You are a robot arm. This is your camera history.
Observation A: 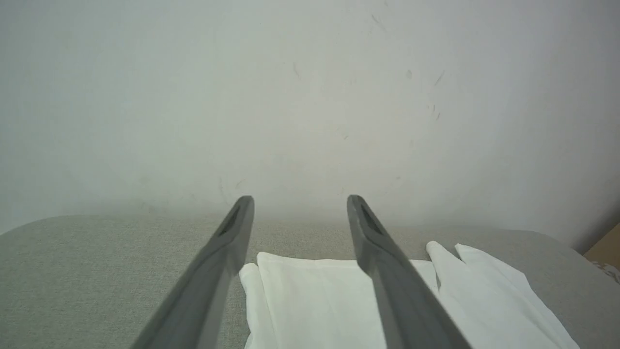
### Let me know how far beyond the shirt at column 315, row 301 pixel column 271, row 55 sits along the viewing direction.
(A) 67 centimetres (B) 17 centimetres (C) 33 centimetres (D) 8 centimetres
(D) 8 centimetres

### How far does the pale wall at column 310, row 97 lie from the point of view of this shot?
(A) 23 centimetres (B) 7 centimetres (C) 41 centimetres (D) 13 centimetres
(C) 41 centimetres

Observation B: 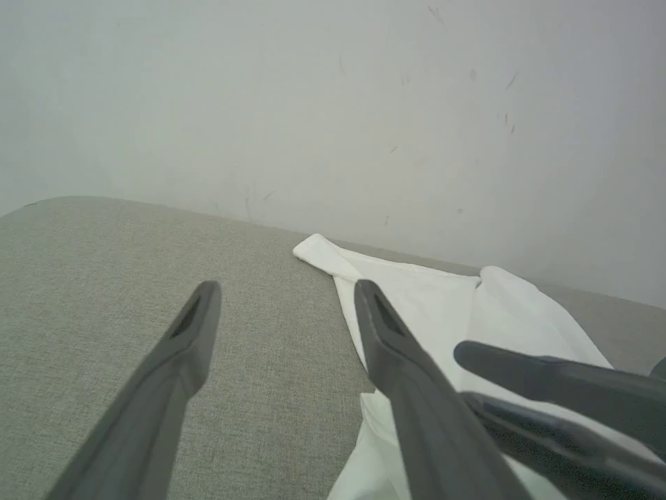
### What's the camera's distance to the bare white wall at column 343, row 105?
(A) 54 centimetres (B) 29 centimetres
(A) 54 centimetres

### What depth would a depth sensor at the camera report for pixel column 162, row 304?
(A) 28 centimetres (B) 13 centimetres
(A) 28 centimetres

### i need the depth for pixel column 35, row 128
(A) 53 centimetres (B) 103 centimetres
(A) 53 centimetres

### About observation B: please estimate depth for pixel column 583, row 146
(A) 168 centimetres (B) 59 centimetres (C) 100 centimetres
(B) 59 centimetres

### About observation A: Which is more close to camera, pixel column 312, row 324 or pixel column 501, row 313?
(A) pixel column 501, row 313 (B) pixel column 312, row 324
(B) pixel column 312, row 324

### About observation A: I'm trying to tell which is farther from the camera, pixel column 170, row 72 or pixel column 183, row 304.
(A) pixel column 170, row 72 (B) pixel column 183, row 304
(A) pixel column 170, row 72

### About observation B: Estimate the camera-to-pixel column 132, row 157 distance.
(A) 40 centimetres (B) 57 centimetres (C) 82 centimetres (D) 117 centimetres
(B) 57 centimetres

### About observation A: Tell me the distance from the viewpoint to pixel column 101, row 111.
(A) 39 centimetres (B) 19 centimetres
(A) 39 centimetres

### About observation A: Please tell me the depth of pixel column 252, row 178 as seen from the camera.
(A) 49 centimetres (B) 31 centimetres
(A) 49 centimetres

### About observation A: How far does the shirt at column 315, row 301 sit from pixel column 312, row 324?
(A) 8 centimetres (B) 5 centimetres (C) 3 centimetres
(C) 3 centimetres

